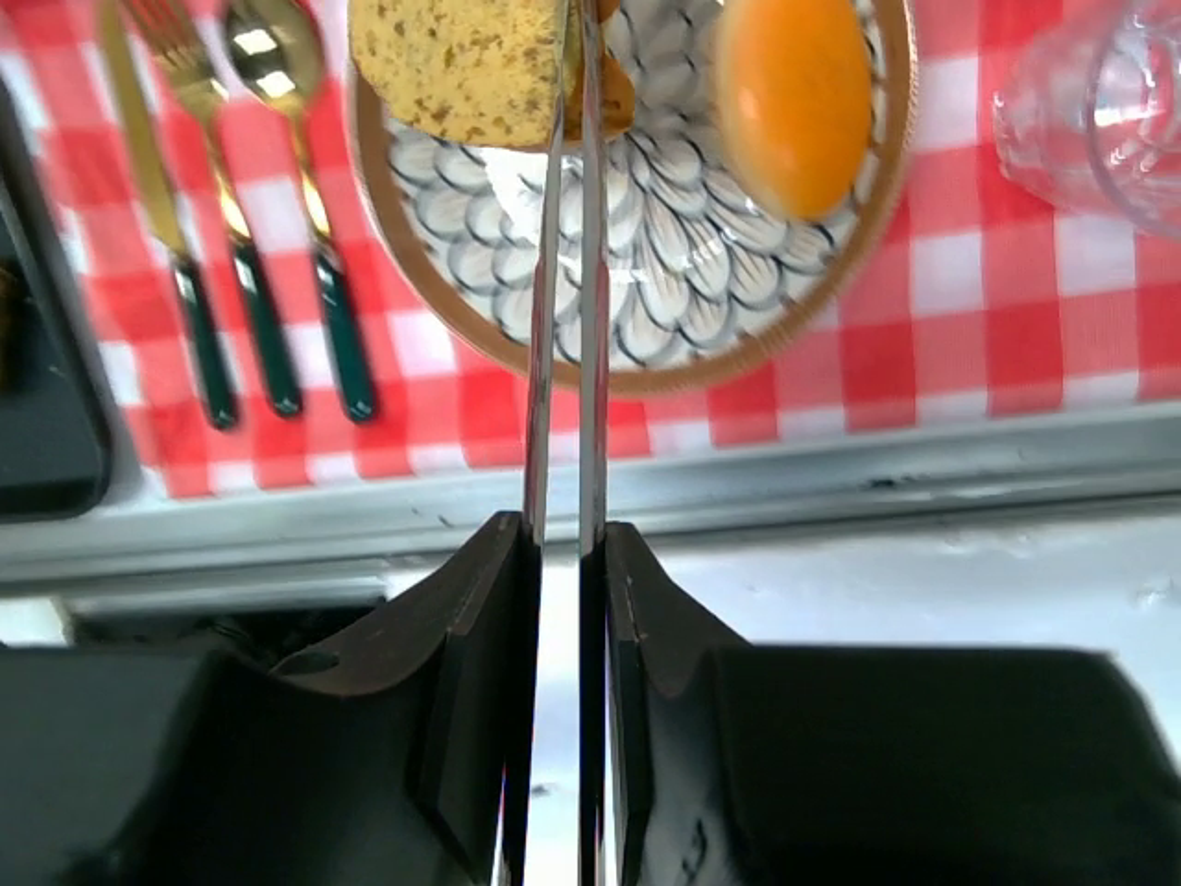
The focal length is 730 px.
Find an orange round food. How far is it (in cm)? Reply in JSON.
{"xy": [794, 100], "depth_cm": 23.5}
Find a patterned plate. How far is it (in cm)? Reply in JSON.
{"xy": [646, 314], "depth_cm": 30.3}
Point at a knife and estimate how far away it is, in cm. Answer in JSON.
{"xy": [157, 222], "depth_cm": 32.8}
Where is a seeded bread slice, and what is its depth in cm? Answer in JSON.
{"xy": [462, 71], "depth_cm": 19.0}
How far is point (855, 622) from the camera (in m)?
0.354
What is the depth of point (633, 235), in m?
0.299
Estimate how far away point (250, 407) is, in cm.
35.5
